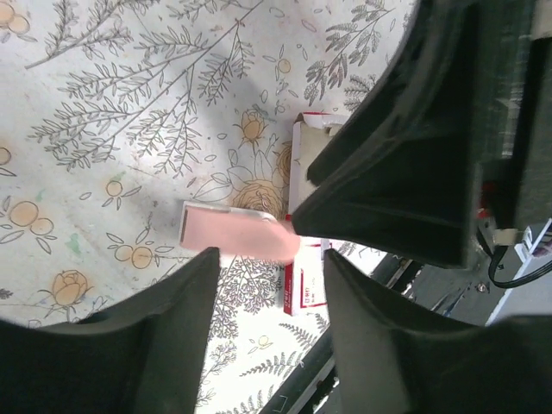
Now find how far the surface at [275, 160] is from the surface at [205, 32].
~8.8 centimetres
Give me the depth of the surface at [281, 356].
Approximately 24.3 centimetres.
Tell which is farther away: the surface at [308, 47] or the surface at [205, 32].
The surface at [308, 47], it's more distant.
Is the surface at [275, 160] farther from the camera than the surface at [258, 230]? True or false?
True.
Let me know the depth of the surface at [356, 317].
I'd estimate 8.5 centimetres.
